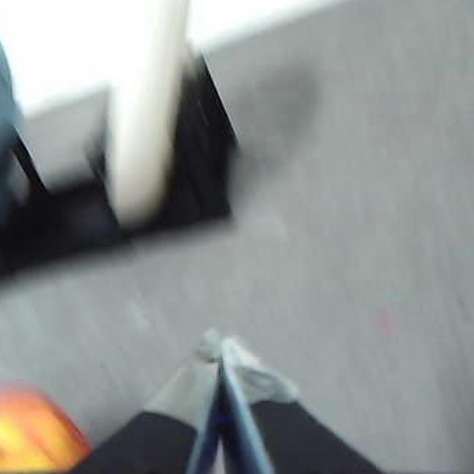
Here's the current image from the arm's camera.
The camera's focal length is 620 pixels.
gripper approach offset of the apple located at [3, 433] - 100 mm
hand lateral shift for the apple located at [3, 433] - 92 mm left
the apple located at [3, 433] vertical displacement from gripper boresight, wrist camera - 101 mm down
